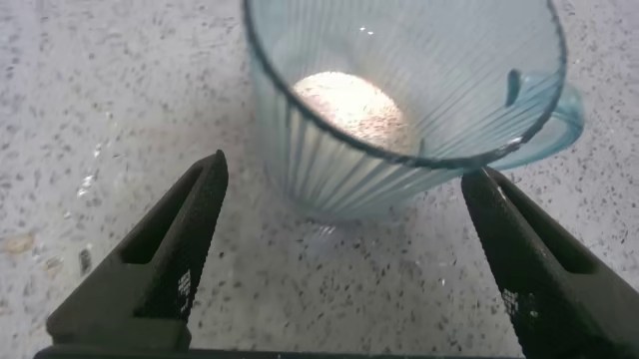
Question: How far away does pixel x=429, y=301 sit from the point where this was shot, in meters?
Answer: roughly 0.168 m

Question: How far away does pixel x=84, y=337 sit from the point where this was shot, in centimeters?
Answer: roughly 6.0 cm

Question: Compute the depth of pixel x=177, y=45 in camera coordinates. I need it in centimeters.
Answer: roughly 18.8 cm

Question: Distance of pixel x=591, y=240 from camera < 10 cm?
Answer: no

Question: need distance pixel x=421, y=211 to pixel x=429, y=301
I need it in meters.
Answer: roughly 0.048 m

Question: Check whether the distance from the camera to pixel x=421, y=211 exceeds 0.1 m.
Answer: yes

